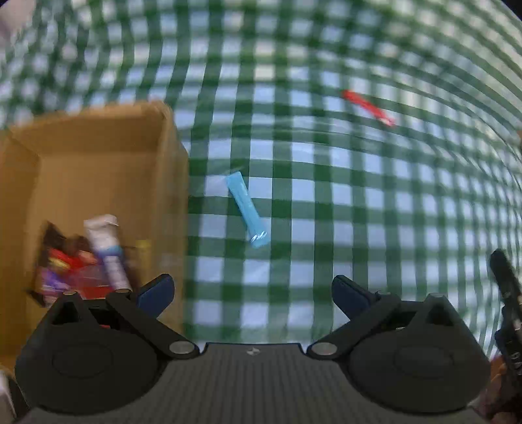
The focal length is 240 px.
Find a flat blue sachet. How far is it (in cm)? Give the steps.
Position in the image: (247, 210)
Endpoints: (233, 172), (263, 245)
Span in pixels = sqrt((263 - 233)**2 + (245 - 172)**2) = 79 px
Physical span ~ 10.9 cm
Depth = focal length * physical span / span in pixels = 240 * 10.9 / 79 = 33.1 cm
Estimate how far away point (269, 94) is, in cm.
36.5
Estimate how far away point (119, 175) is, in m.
0.295
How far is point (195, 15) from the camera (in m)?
0.299
